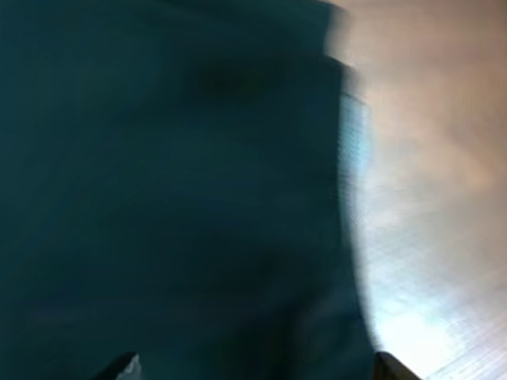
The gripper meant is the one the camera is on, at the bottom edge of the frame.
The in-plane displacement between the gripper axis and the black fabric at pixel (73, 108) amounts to 9.1 cm left and 2.0 cm up.
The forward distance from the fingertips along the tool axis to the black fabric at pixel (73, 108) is 15.1 cm.
